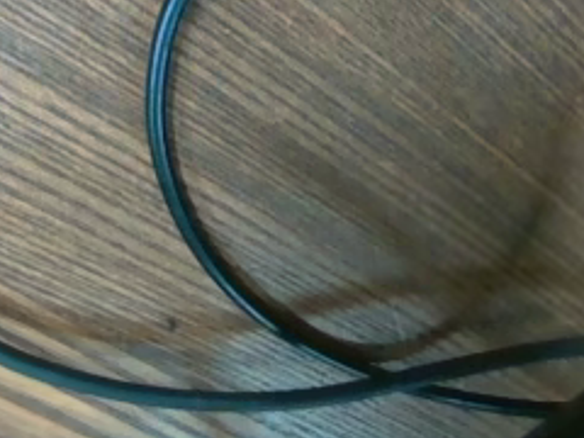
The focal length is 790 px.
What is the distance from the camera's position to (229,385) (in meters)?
0.163

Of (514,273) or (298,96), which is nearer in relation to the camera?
(298,96)

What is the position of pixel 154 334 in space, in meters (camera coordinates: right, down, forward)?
(-0.027, 0.023, 0.154)

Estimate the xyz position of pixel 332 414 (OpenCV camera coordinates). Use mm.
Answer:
(9, 44, 172)

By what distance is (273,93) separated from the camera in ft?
0.448

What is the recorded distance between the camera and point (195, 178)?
141 millimetres

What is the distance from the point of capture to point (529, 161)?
0.501ft

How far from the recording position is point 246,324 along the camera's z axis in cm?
15.7

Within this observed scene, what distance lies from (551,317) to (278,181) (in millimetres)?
71

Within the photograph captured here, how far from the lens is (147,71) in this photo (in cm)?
13.0

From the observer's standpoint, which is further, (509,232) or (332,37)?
(509,232)

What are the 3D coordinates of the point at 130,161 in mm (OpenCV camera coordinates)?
(-28, -10, 137)

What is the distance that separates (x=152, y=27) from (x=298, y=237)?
0.047 m

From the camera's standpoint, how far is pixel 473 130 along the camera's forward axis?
0.147 metres

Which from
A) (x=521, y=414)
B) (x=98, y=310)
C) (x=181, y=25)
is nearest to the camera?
(x=181, y=25)

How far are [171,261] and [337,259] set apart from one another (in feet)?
0.105

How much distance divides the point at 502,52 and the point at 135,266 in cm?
7.6

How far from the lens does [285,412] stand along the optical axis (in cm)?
16.9

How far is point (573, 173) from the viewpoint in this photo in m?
0.156

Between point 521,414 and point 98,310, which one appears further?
point 521,414

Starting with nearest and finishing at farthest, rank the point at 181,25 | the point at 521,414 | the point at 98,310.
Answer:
the point at 181,25
the point at 98,310
the point at 521,414

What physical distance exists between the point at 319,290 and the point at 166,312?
0.100 feet

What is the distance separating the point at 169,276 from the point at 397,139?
1.93 inches
